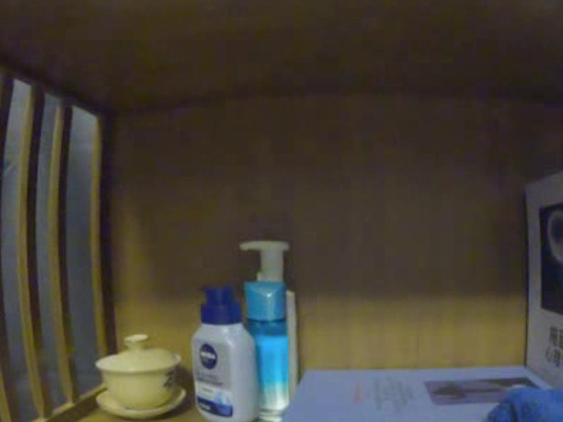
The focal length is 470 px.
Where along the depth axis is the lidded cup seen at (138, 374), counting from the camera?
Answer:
Estimated at 37.5 cm.
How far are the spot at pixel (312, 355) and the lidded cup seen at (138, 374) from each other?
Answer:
18.1 cm
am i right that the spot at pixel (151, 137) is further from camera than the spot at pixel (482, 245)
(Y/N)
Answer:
Y.
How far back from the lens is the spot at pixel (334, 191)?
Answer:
Somewhere near 48.5 cm.
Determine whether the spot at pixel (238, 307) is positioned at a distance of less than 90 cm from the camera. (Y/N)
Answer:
Y.
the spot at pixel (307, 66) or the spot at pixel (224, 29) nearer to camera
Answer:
Closer: the spot at pixel (224, 29)
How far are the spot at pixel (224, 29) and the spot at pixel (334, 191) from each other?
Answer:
The distance is about 22.4 cm.
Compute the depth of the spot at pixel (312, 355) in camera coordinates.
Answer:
About 45.7 cm.
